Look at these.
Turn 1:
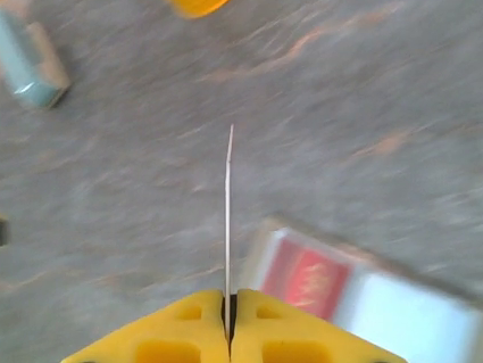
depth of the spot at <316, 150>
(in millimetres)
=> 326 mm
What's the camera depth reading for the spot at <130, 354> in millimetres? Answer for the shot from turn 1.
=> 68 mm
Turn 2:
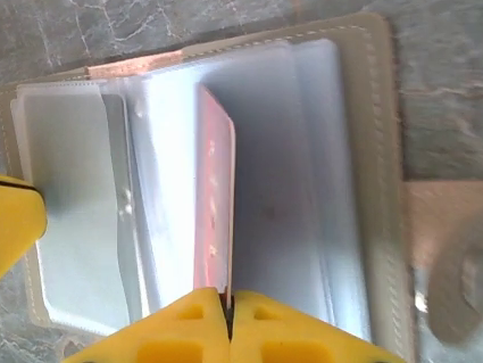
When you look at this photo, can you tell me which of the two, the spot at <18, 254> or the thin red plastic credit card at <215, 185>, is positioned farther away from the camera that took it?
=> the spot at <18, 254>
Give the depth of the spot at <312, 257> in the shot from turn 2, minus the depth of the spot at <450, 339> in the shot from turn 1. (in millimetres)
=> -124 mm
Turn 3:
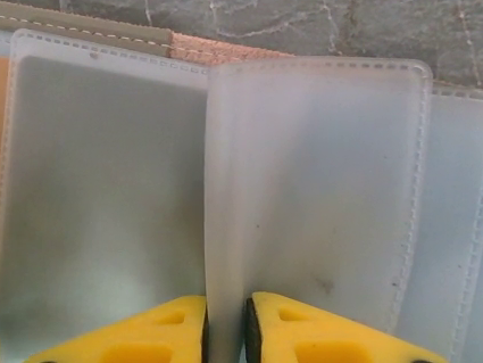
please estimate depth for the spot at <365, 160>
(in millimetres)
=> 84 mm
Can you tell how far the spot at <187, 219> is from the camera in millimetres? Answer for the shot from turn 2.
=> 141 mm
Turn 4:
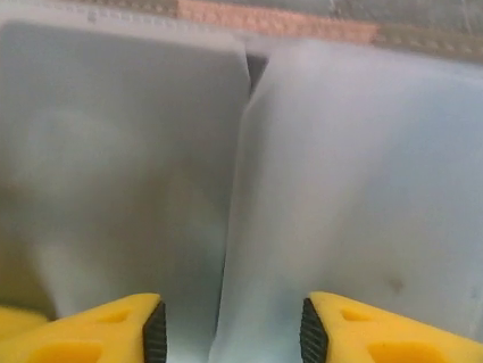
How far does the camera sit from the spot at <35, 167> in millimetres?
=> 112 mm
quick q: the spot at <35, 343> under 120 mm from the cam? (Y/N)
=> Y
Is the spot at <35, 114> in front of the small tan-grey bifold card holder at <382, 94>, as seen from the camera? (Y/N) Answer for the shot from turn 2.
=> N
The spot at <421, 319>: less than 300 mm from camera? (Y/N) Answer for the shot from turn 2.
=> Y
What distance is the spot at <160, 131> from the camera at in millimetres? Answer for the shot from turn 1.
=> 414 mm
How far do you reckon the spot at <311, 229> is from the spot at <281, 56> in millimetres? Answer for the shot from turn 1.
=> 144 mm
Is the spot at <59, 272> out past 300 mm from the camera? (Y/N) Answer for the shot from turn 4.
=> N
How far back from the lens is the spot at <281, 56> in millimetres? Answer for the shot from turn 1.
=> 360 mm
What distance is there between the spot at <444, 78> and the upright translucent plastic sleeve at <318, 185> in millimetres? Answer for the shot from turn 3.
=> 30 mm
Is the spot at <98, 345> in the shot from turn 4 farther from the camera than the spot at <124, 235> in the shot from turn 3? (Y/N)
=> N
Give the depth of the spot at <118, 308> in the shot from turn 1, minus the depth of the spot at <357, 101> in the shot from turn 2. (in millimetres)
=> 281 mm
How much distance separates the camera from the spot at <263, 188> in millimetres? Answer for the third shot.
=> 86 mm
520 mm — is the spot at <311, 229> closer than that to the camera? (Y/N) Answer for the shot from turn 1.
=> Y
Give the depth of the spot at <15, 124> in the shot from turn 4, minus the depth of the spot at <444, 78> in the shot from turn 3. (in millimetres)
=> 31 mm
